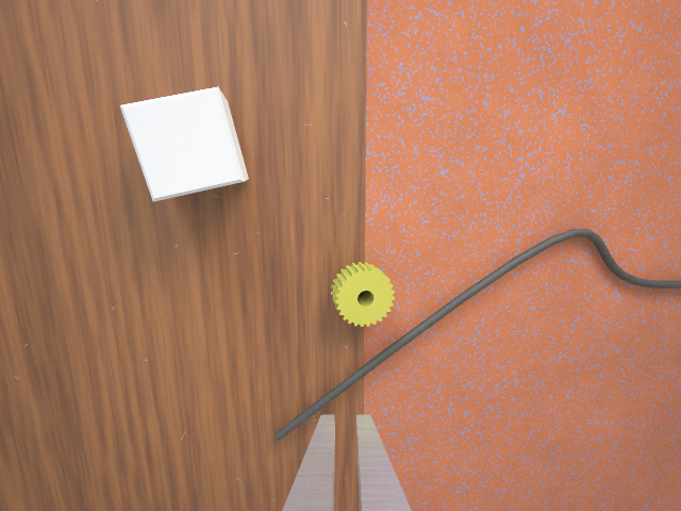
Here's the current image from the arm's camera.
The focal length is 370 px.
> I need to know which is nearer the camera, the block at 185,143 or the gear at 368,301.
The block
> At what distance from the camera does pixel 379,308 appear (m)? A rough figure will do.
0.18 meters
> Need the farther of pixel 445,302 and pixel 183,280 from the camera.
Pixel 445,302
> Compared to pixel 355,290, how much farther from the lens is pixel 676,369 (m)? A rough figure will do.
0.07 meters
